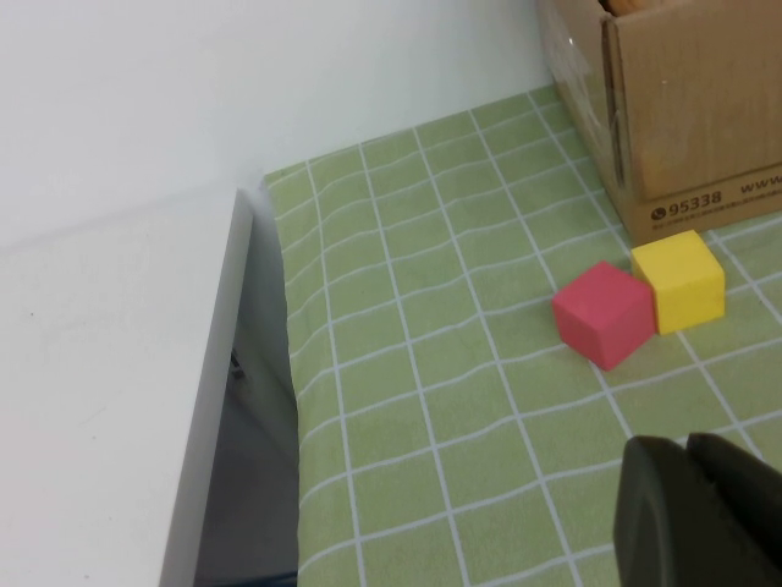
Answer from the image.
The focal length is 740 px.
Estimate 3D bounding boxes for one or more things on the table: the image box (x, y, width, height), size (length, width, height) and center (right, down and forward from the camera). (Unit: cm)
red cube: [552, 262, 104, 109], [4.4, 3.8, 3.9], [12.4, 1.6, 43.1] cm
yellow cube: [632, 230, 94, 104], [4.1, 3.7, 4.0], [16.6, -0.3, 43.4] cm

